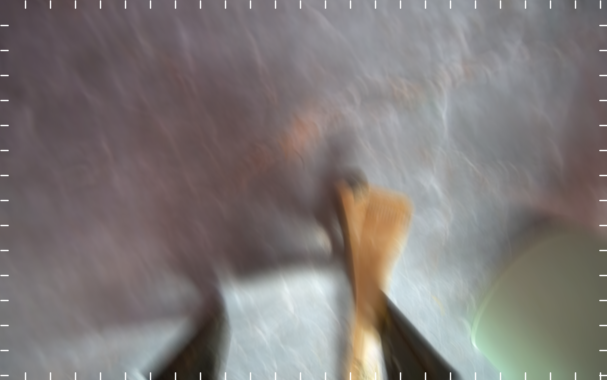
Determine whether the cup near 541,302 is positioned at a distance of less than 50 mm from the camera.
No

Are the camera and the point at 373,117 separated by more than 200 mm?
No

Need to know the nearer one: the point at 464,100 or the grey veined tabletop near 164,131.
The grey veined tabletop near 164,131

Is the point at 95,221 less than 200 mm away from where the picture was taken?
Yes

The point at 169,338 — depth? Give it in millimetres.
About 95 mm

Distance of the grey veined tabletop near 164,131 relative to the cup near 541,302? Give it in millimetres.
About 189 mm

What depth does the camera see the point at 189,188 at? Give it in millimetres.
About 77 mm

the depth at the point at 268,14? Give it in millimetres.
About 66 mm

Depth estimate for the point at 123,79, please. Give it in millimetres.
About 63 mm

